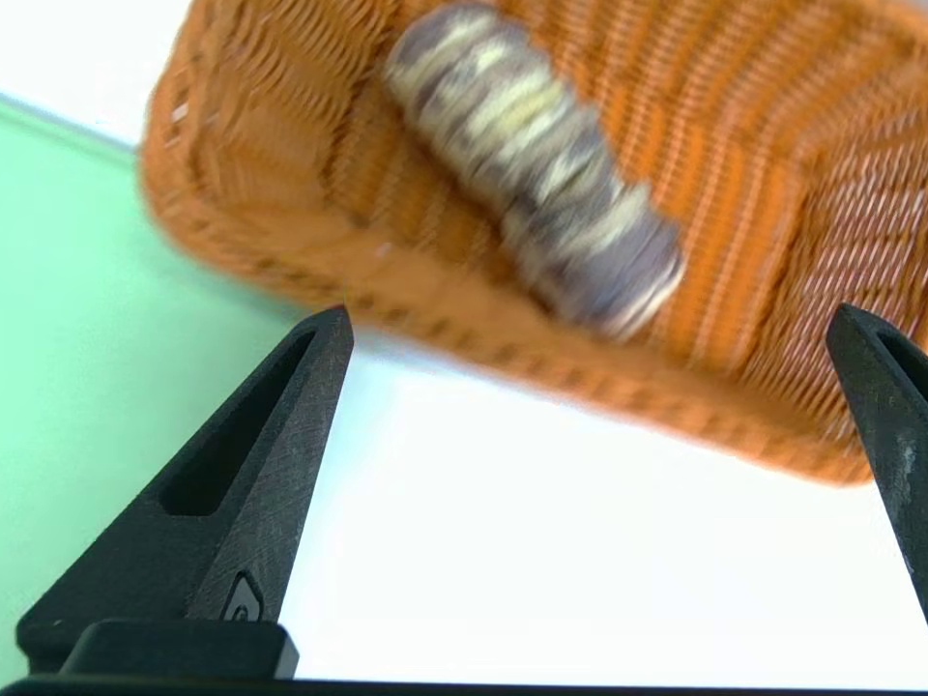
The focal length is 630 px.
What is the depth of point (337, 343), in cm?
11.1
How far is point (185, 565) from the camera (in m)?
0.066
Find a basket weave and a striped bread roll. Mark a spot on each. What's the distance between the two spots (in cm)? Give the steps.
Basket weave: at (801, 112), depth ≈ 30.0 cm
Striped bread roll: at (505, 124), depth ≈ 24.9 cm
Difference in the image plane ≈ 14.3 cm
Depth difference = 30.0 - 24.9 = 5.1 cm
Total distance = √(difference in the image plane² + depth difference²) = √(14.3² + 5.1²) = 15.2 cm
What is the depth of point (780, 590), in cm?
32.5
